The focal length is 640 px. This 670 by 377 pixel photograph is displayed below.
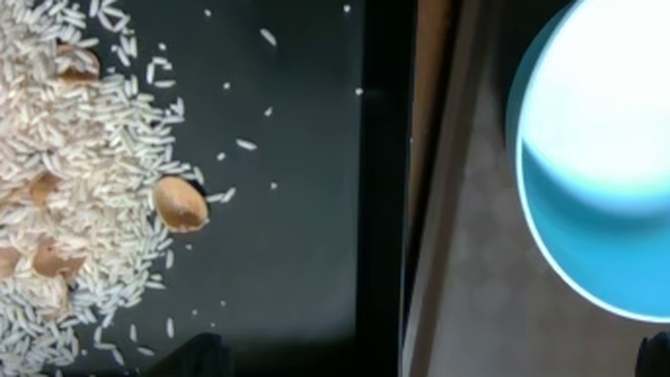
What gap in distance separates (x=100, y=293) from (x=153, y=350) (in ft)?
0.088

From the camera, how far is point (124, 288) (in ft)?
0.741

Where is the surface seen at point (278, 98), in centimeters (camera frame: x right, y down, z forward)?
(-1.8, -3.0, 21.4)

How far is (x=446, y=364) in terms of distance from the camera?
24.4 cm

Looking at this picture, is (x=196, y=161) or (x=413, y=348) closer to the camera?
(x=196, y=161)

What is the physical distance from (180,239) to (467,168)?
10.1 cm

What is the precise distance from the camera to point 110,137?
0.694ft

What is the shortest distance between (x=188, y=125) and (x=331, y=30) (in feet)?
0.183

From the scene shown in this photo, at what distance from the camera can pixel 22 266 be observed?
0.714ft

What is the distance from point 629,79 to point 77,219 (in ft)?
0.633

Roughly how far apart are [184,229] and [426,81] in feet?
0.312

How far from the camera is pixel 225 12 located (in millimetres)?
206

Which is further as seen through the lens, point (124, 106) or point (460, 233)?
point (460, 233)

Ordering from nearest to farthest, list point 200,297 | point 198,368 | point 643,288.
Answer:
1. point 198,368
2. point 643,288
3. point 200,297

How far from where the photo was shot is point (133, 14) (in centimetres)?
20.4

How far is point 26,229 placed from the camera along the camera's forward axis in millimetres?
214

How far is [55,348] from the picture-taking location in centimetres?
23.0

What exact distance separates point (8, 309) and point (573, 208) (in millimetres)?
194

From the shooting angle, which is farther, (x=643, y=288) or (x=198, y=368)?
(x=643, y=288)

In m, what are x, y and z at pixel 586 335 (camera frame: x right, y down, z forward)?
(0.101, 0.059, 0.246)

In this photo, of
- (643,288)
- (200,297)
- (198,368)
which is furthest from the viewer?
(200,297)

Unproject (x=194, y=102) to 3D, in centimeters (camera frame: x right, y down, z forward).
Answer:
(-4.4, -2.8, 21.2)

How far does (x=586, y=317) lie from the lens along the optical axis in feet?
0.800
